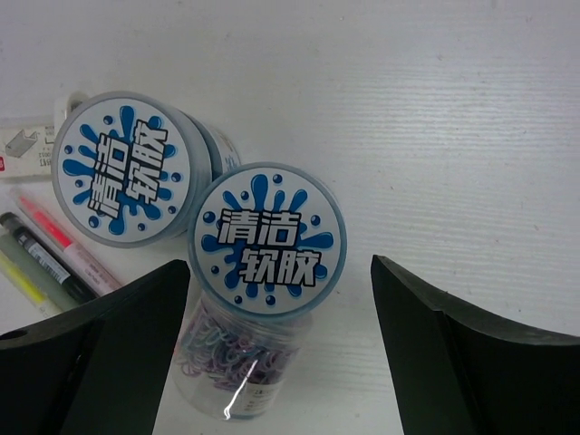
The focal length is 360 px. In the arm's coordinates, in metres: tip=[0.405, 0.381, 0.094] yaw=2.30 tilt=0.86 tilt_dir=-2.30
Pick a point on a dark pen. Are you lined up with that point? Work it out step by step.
Dark pen: at (45, 257)
Where the gripper would land, going straight down: (279, 266)
Error right in the picture ≈ -0.154 m
Error up in the picture ≈ -0.004 m
Picture right, in the arm's axes = (cos(yaw), sin(yaw)) = (cos(2.30), sin(2.30)) = (-0.666, 0.746)
Picture up, in the arm's axes = (-sin(yaw), cos(yaw)) = (-0.746, -0.666)
Move = error right · picture right + error up · picture up = -0.154 · (-0.666, 0.746) + (-0.004) · (-0.746, -0.666) = (0.106, -0.112) m
Goal = tip + move = (0.405, 0.381) + (0.106, -0.112) = (0.511, 0.269) m
Length of the move = √(0.106² + (-0.112)²) = 0.154 m
Lined up (within 0.02 m)? 0.154 ≥ 0.02, so no
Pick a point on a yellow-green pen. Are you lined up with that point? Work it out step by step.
Yellow-green pen: at (11, 271)
Where the gripper would land, going straight down: (279, 266)
Error right in the picture ≈ -0.181 m
Error up in the picture ≈ -0.014 m
Picture right, in the arm's axes = (cos(yaw), sin(yaw)) = (cos(2.30), sin(2.30)) = (-0.666, 0.746)
Picture up, in the arm's axes = (-sin(yaw), cos(yaw)) = (-0.746, -0.666)
Move = error right · picture right + error up · picture up = -0.181 · (-0.666, 0.746) + (-0.014) · (-0.746, -0.666) = (0.131, -0.126) m
Goal = tip + move = (0.405, 0.381) + (0.131, -0.126) = (0.536, 0.255) m
Length of the move = √(0.131² + (-0.126)²) = 0.182 m
Lined up (within 0.02 m)? 0.182 ≥ 0.02, so no
